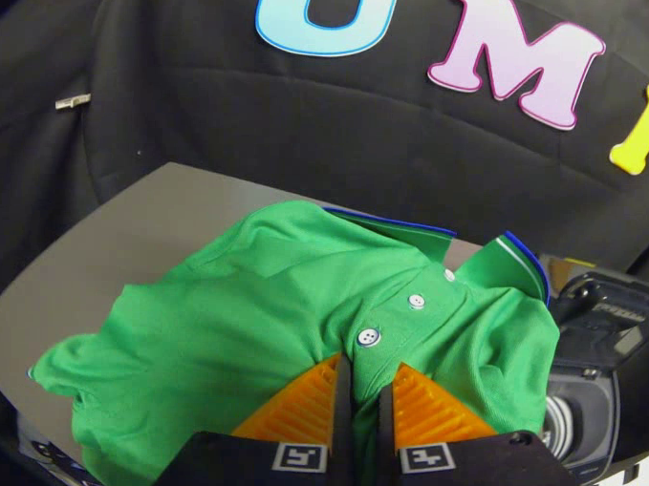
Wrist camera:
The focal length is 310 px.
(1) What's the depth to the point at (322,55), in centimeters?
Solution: Roughly 56.7 cm from the viewpoint.
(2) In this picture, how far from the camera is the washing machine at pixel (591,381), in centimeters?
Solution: Its depth is about 36.5 cm.
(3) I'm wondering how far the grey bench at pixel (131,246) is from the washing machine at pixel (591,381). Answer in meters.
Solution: Approximately 0.764 m.
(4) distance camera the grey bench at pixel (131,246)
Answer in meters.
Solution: Maybe 0.236 m.
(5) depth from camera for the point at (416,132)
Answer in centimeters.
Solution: It's 65.8 cm away.
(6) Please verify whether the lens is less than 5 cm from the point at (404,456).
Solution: no
